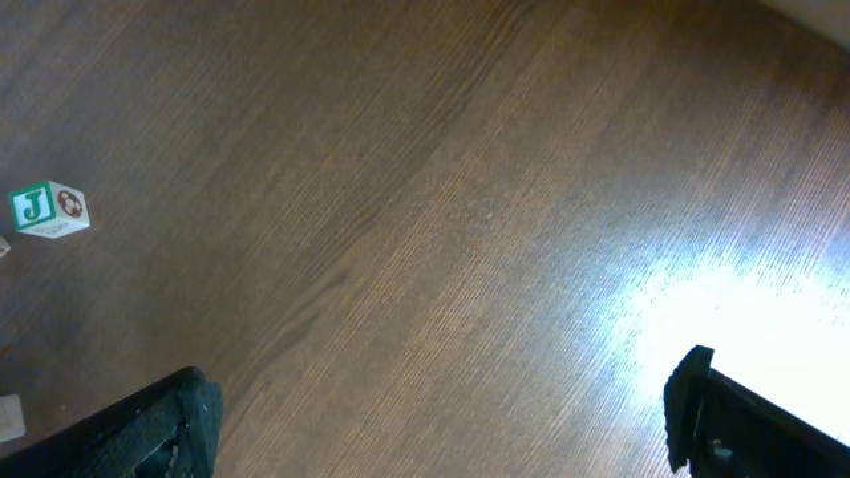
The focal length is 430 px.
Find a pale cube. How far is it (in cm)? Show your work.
Position in the image: (48, 205)
Edges: (42, 182), (56, 237)
Size in pixels = √((56 − 42)² + (237 − 182)²) = 57 px
Physical size ≈ 4.3 cm
Distance from the camera = focal length × physical size ÷ size in pixels = 430 × 4.3 ÷ 57 = 32.4 cm
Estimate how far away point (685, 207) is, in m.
0.327
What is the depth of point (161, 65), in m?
0.353
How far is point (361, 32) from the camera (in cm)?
35.5
